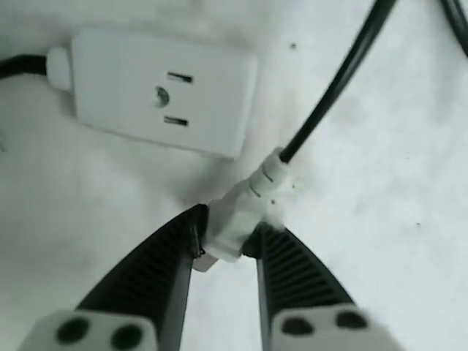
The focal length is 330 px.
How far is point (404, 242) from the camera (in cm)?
13.1
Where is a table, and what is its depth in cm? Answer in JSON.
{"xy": [381, 240], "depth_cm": 13.1}
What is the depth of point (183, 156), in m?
0.116
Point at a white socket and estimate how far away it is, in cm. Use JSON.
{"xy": [161, 95], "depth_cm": 9.1}
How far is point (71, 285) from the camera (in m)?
0.147
